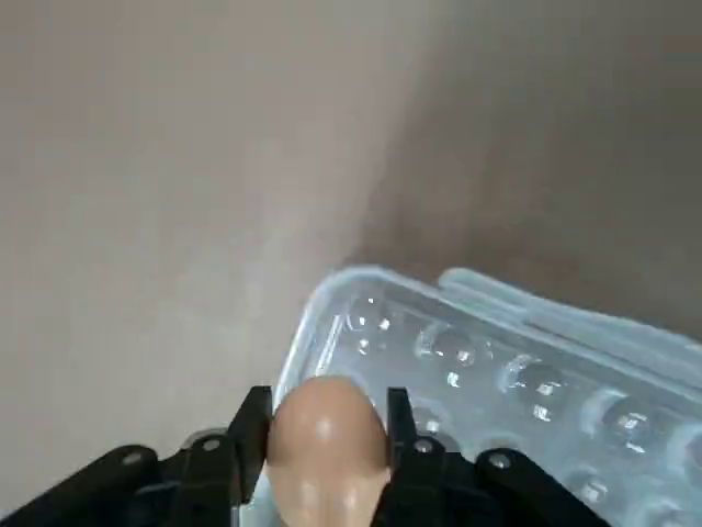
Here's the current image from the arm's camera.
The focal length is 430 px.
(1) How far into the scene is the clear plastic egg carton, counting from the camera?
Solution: ~22 centimeters
